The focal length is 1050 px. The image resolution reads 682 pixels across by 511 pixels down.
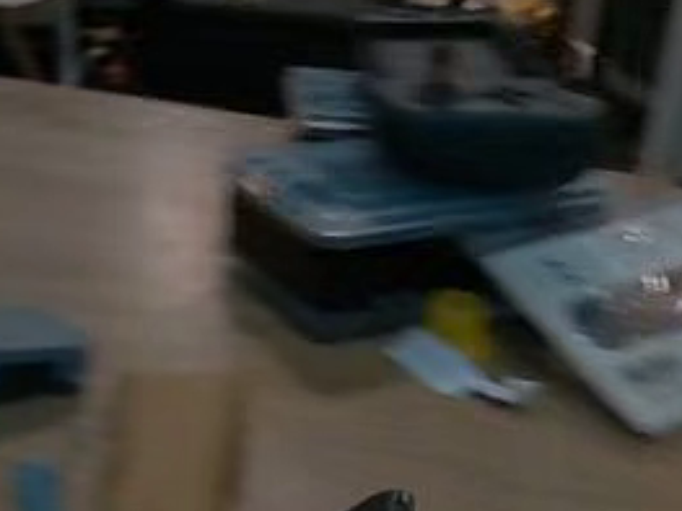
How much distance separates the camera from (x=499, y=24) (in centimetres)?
55.5

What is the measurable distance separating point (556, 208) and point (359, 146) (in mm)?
91

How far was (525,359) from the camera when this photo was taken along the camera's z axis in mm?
403

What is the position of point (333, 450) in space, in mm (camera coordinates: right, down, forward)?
(-2, 63, 338)

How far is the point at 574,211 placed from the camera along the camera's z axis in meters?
0.445

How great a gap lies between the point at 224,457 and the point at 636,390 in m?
0.152

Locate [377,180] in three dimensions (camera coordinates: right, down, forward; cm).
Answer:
(1.5, -3.0, 43.6)

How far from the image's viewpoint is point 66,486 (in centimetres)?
30.9

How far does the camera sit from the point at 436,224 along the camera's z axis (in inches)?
16.02

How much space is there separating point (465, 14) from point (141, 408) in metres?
0.314

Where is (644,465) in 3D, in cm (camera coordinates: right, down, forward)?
(10.3, 7.1, 34.5)

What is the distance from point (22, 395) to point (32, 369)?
12 mm

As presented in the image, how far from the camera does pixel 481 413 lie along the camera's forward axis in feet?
1.207

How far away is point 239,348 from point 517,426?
0.107 metres

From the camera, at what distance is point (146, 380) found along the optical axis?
352 millimetres

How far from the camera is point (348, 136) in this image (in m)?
0.517

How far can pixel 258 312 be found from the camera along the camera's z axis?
1.395ft

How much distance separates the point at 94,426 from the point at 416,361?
12.0 centimetres
